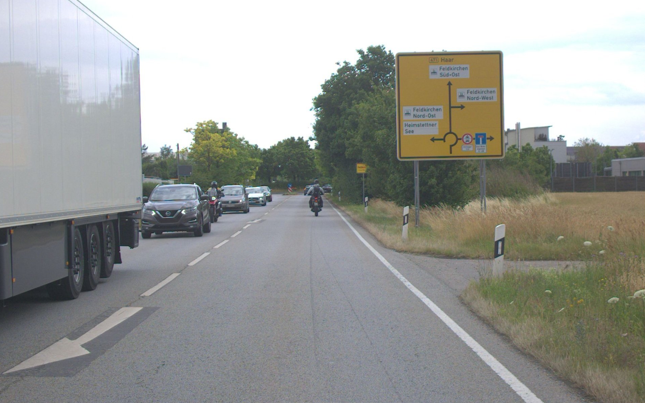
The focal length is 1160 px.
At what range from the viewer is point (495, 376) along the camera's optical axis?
9059mm

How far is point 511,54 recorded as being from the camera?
124ft

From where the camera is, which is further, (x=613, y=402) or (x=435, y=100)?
(x=435, y=100)

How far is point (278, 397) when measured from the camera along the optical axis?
8167 mm

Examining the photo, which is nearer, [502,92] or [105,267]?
[105,267]

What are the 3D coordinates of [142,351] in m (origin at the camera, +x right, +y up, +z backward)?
(-1.61, -1.34, -10.41)

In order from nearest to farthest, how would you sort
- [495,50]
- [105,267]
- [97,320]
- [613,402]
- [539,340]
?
1. [613,402]
2. [539,340]
3. [97,320]
4. [105,267]
5. [495,50]

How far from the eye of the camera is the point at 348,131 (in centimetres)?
7973

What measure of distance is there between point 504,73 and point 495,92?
0.69 m

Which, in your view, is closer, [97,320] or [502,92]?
[97,320]

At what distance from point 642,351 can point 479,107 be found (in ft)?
94.3

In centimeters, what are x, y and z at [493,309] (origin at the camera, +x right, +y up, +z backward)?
(197, -124, -1334)

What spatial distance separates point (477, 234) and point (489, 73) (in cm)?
1182

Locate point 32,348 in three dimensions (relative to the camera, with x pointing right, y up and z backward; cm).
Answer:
(-269, -136, -1075)

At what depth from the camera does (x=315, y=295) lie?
15.6 m

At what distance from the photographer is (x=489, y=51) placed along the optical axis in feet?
124

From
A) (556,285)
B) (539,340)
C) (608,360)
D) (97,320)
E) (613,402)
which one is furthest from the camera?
(556,285)

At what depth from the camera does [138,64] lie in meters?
19.8

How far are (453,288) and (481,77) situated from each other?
21.7 metres

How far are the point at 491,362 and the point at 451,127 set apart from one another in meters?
28.3

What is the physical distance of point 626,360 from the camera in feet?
30.2

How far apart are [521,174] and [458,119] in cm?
3863

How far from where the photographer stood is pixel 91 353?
1031cm
